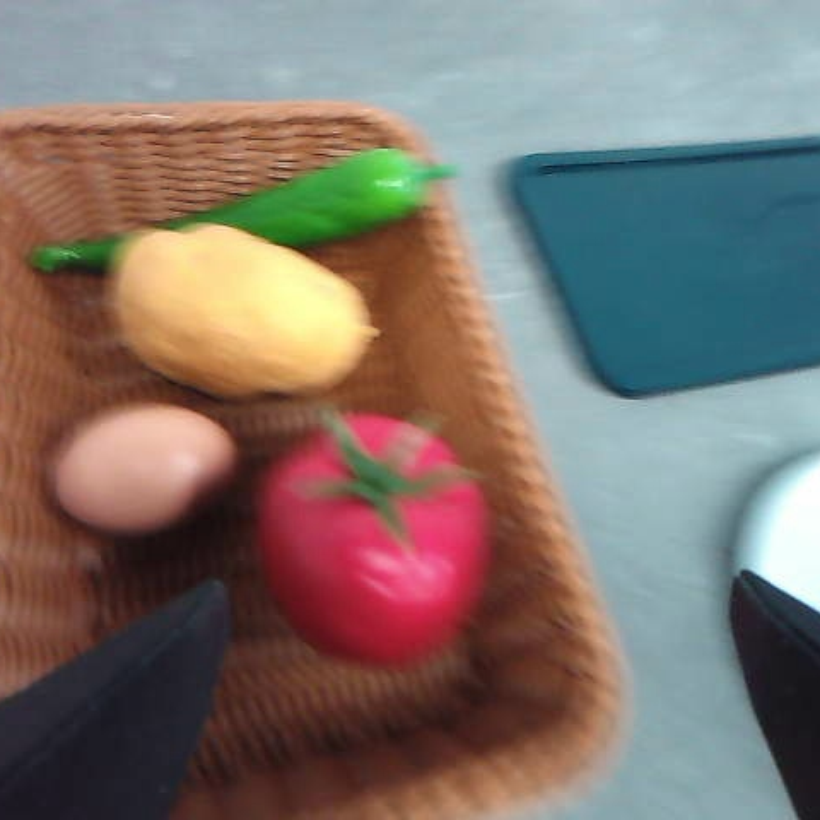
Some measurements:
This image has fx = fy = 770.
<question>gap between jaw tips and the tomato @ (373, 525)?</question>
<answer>About 4.7 in from the tomato @ (373, 525).</answer>
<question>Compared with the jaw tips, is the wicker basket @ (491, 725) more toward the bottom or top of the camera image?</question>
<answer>The wicker basket @ (491, 725) is closer to the bottom edge than the jaw tips.</answer>
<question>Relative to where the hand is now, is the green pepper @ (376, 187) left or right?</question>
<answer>For the green pepper @ (376, 187), it's left.</answer>
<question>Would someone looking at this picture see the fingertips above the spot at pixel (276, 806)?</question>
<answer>Yes.</answer>
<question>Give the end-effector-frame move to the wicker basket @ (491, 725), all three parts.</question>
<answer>Go 0.1 in right, 4.8 in down and 4.2 in forward.</answer>
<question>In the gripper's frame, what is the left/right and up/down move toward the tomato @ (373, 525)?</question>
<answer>The sideways and vertical offset from the gripper's axis to the tomato @ (373, 525) is 1.4 in left and 1.8 in down.</answer>
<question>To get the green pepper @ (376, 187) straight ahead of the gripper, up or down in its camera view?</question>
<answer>Looks like up.</answer>
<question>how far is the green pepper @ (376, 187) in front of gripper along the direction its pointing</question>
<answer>9.0 in from the fingertips.</answer>
